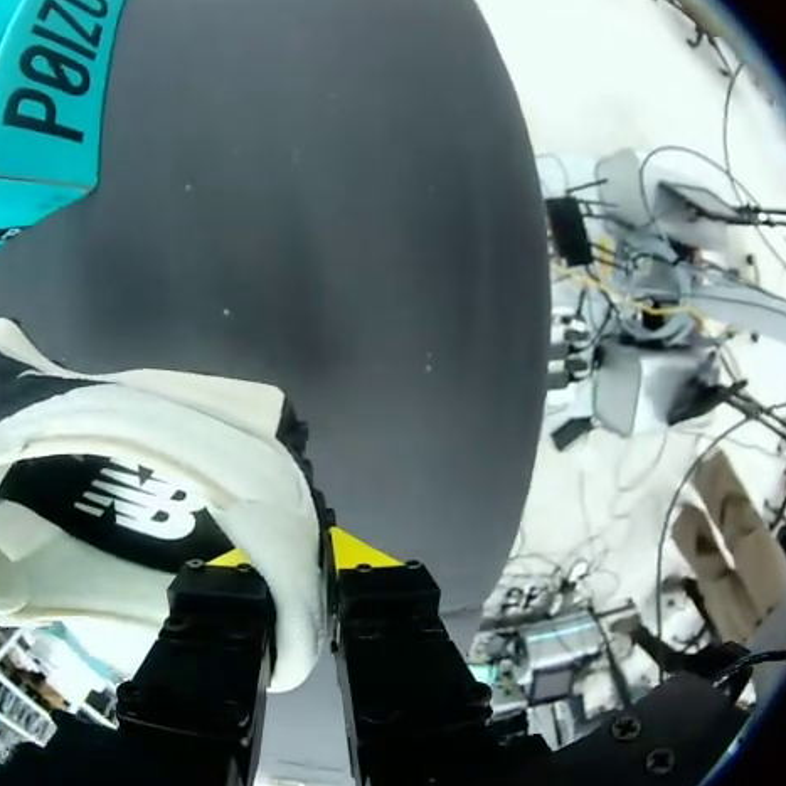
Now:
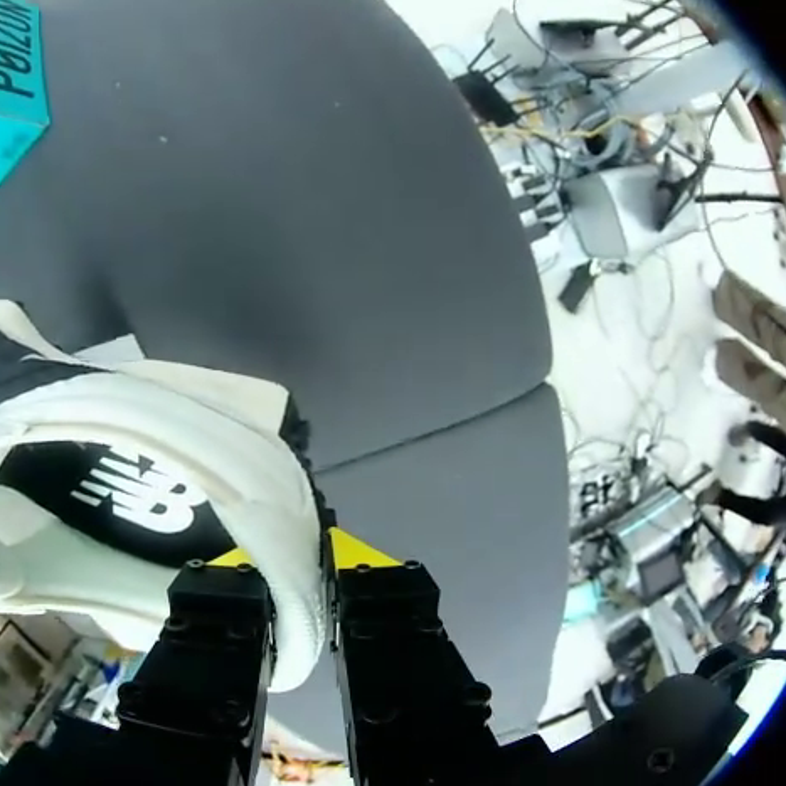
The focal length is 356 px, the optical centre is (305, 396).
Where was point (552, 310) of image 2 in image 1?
[543, 442]
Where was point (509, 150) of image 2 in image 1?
[567, 293]
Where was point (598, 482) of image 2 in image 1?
[525, 590]
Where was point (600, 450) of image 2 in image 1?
[536, 564]
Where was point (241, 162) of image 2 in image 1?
[304, 392]
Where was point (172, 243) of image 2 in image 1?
hidden
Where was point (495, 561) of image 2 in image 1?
hidden
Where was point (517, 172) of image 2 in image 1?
[566, 320]
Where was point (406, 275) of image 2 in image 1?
[406, 536]
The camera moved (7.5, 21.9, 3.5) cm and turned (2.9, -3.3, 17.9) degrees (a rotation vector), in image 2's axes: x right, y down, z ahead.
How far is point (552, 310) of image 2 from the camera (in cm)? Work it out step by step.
Same point in image 1: (543, 442)
Lens distortion: too large to triangulate
Depth: about 91.6 cm
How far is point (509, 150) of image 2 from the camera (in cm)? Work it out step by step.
Same point in image 1: (567, 293)
Lens distortion: too large to triangulate
Depth: about 68.5 cm
